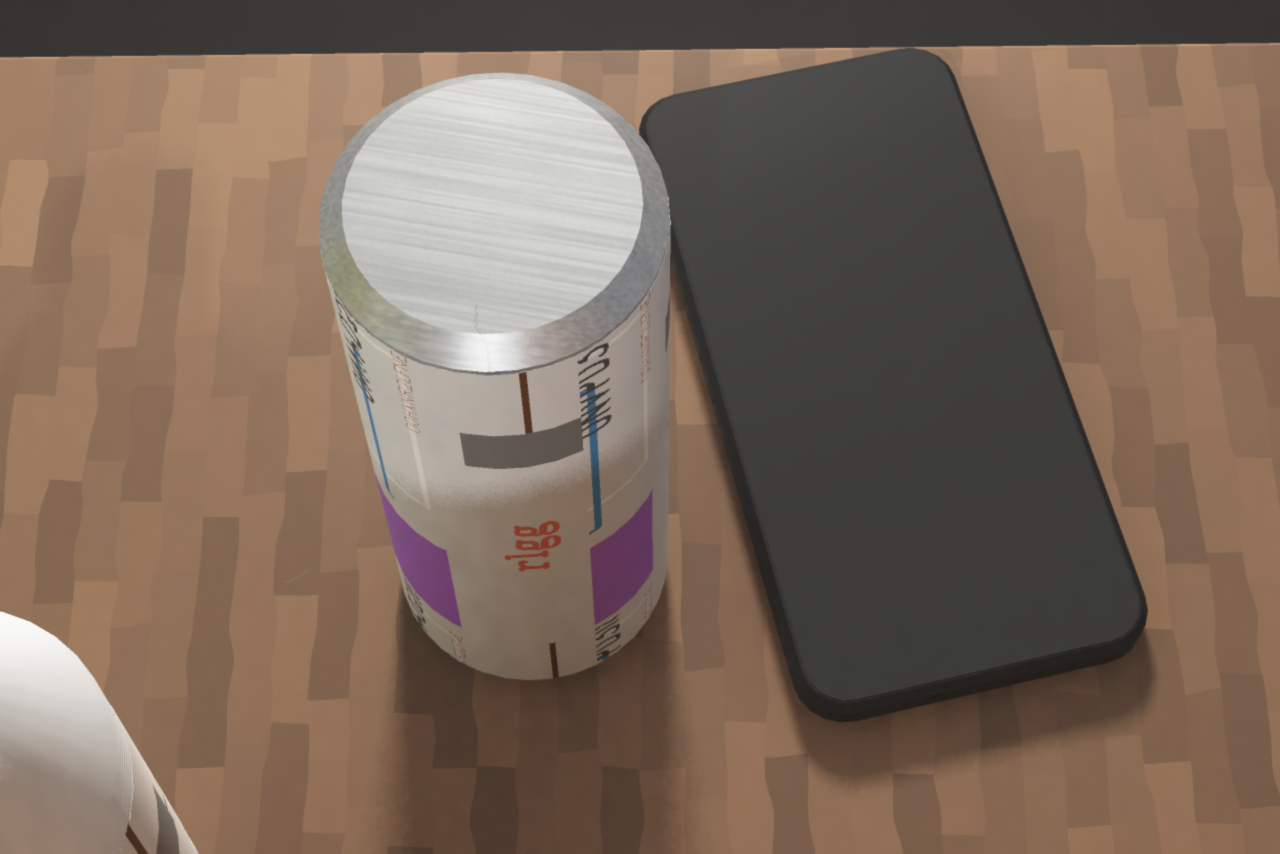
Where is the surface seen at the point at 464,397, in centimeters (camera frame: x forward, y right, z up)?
(35.0, -2.6, 0.4)

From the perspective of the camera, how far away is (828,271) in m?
0.49

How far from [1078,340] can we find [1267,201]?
55 mm

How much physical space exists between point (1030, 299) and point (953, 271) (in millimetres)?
17

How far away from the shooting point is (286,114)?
0.52 m

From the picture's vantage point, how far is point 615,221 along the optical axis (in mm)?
349

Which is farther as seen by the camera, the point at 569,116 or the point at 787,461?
the point at 787,461

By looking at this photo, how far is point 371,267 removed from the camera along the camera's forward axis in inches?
13.60

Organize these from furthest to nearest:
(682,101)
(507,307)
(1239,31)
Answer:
1. (1239,31)
2. (682,101)
3. (507,307)

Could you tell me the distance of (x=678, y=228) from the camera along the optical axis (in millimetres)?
496

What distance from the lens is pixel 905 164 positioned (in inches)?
19.79

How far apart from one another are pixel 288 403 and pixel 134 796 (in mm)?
133

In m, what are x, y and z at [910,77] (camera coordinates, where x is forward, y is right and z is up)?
(0.513, 0.059, 0.076)

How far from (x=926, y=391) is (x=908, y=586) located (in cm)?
4.3

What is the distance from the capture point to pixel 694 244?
1.620ft

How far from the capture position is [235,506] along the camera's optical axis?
47.6 cm

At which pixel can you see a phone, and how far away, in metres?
(887, 389), 0.478 metres

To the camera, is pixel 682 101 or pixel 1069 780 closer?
pixel 1069 780
